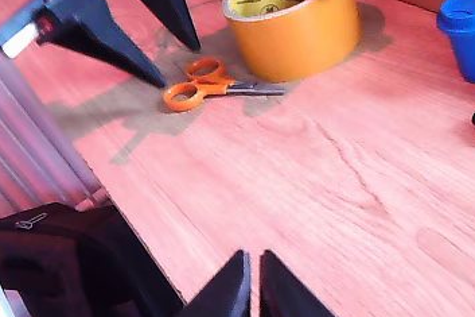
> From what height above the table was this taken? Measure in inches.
about 8.6 in
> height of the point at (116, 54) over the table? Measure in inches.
about 2.5 in
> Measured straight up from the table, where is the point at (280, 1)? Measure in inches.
about 1.2 in
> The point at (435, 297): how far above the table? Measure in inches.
about 0.0 in
